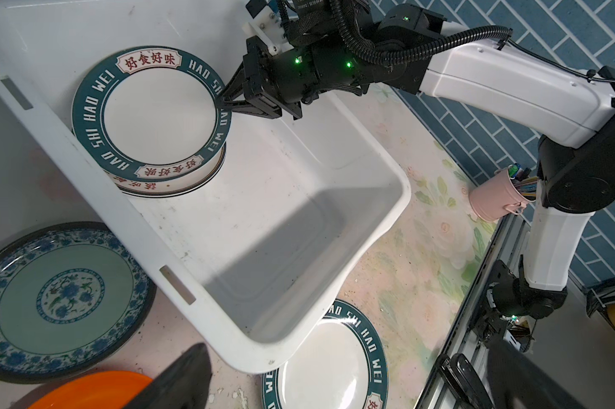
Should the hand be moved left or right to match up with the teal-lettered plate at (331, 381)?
left
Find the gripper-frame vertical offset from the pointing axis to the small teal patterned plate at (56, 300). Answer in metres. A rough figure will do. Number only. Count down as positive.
0.14
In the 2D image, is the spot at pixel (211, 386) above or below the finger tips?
below
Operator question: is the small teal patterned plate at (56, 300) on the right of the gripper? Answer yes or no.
no
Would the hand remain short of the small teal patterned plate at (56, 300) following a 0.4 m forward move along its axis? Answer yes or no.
no
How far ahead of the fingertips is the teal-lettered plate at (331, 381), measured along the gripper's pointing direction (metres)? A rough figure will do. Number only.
0.17
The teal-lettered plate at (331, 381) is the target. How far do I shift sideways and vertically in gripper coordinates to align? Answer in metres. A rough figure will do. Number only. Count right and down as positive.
[-0.02, 0.30]
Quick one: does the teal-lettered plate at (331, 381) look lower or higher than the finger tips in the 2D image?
lower
